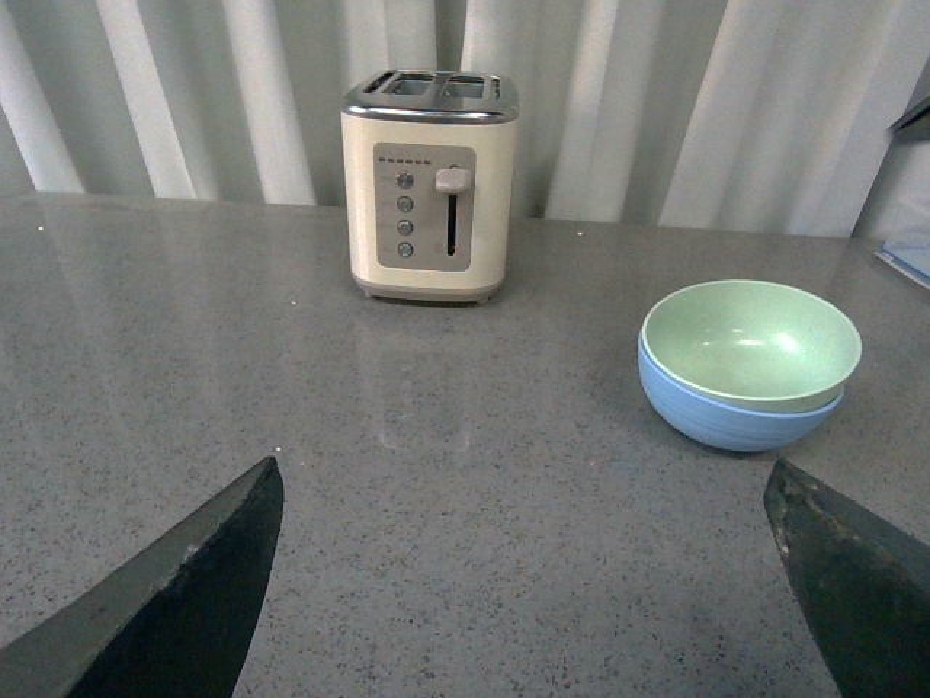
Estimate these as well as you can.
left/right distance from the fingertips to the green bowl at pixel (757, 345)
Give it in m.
Right 0.220 m
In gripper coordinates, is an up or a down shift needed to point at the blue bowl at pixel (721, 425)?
Down
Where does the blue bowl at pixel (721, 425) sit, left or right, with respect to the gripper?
Right
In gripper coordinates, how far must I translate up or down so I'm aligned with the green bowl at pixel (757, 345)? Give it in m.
Down 0.146 m
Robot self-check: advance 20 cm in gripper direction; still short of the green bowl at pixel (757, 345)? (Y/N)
Y
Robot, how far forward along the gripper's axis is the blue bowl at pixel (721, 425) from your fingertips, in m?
0.218 m
